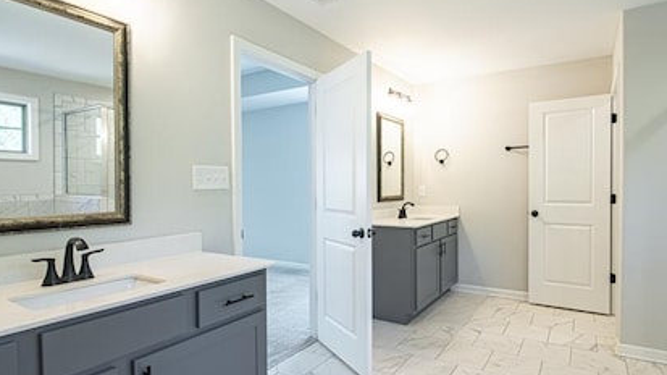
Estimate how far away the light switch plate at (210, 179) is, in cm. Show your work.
Endpoints: (191, 177), (229, 177)
Real size ≈ 21.3 cm
Apparent size = 229 - 191 = 38 px
Focal length ≈ 380 px
Distance = focal length × real size / apparent size = 380 × 21.3 / 38 = 213.0 cm
